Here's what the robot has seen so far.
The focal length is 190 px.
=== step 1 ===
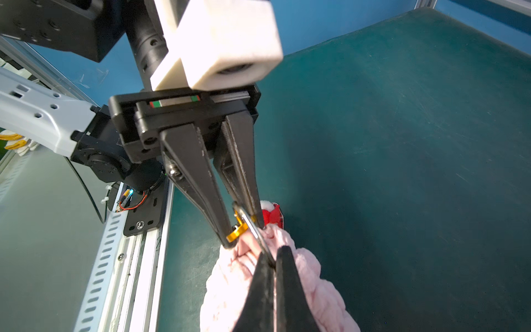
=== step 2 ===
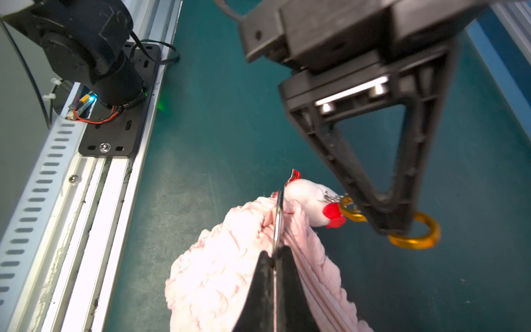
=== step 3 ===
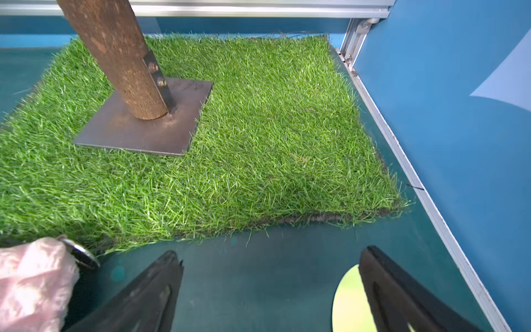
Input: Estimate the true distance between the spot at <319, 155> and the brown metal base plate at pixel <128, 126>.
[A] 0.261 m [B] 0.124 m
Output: A
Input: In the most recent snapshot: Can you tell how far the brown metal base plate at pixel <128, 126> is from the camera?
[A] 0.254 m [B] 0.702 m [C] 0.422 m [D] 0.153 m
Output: A
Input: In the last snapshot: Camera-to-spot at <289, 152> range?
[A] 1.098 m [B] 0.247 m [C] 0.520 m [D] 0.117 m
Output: B
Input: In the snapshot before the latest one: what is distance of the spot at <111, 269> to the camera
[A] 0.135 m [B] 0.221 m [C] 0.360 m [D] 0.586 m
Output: B
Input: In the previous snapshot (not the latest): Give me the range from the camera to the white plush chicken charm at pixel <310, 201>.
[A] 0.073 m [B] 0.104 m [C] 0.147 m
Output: C
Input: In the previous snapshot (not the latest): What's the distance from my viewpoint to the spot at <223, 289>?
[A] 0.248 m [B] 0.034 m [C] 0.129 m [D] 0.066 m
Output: C
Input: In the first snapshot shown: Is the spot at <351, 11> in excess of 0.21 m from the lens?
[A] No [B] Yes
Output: B
